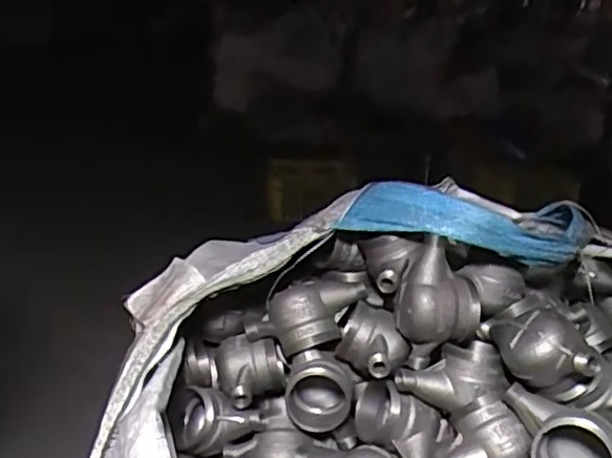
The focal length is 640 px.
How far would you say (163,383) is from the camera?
2.099ft

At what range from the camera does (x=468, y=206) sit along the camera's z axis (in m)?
0.720

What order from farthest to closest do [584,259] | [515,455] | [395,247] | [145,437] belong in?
1. [584,259]
2. [395,247]
3. [515,455]
4. [145,437]

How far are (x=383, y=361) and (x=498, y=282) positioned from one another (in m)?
0.179

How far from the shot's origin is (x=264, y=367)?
2.630ft

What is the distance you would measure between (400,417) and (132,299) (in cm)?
35.1

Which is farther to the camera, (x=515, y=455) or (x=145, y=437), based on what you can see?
(x=515, y=455)

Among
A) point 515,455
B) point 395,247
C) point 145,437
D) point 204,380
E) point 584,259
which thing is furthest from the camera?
point 584,259

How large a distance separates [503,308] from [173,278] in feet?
1.293

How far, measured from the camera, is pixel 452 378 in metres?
0.724

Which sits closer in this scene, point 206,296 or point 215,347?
point 206,296

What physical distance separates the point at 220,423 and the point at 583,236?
1.624 feet

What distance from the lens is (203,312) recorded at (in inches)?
33.36

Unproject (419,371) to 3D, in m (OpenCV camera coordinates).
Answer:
(0.131, 0.164, 0.737)

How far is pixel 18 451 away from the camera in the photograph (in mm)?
1912

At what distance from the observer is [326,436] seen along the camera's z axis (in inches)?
31.55

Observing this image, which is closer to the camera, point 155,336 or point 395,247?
point 155,336

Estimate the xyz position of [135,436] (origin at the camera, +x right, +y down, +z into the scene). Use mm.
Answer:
(-152, 185, 569)

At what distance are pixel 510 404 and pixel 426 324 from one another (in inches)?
4.79

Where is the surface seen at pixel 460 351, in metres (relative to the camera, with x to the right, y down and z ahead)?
(0.176, 0.140, 0.730)

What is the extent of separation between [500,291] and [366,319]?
0.566ft

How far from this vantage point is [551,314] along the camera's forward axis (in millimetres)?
680

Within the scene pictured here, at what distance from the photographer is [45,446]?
198.0 centimetres
